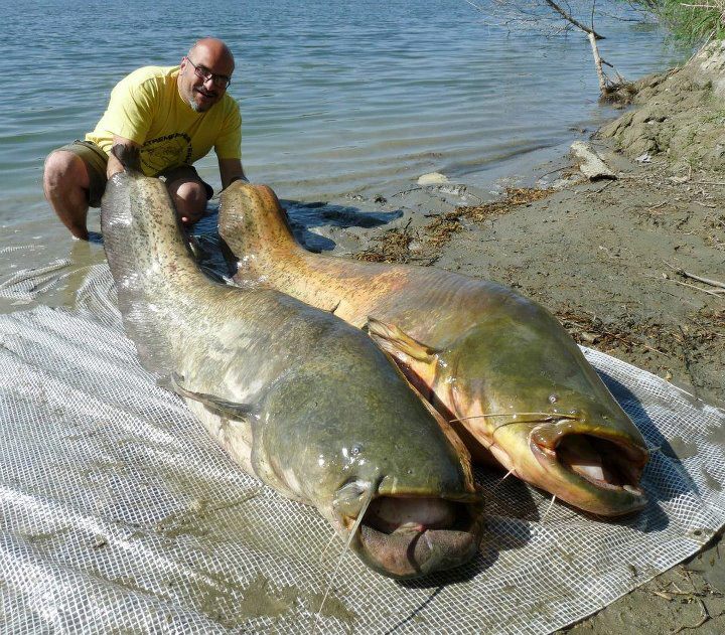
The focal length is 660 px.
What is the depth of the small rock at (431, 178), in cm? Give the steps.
Edge pixels: (417, 182), (448, 179)
Physical size ≈ 35.3 cm
Apparent size = √((448 - 417)² + (182 - 179)²) = 31 px
Distance from the camera = focal length · physical size / apparent size = 660 · 35.3 / 31 = 751.5 cm
